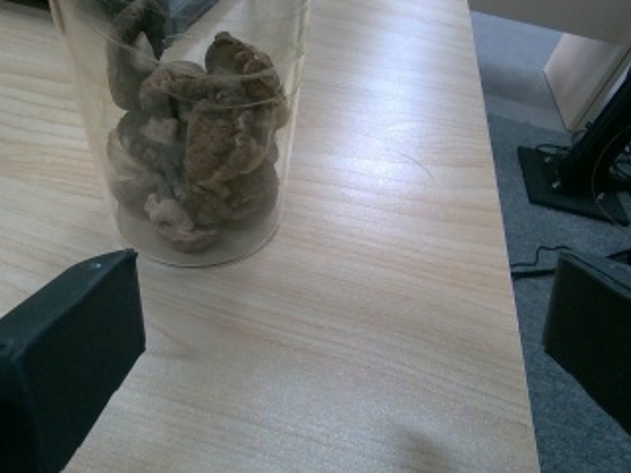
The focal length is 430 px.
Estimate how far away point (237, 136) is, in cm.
11.9
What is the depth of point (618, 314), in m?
0.073
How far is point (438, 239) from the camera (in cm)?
17.2
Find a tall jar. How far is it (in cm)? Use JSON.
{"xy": [186, 64], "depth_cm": 10.1}
